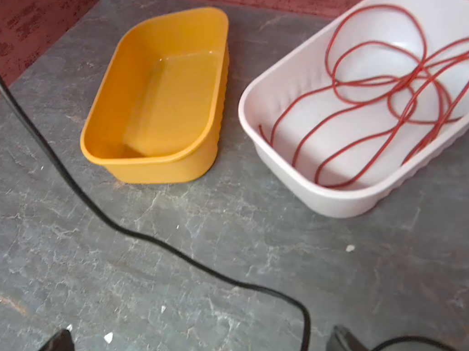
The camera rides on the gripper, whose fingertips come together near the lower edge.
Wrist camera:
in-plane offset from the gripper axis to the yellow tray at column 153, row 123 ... 54mm left; 48mm down
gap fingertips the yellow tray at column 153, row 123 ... 362mm
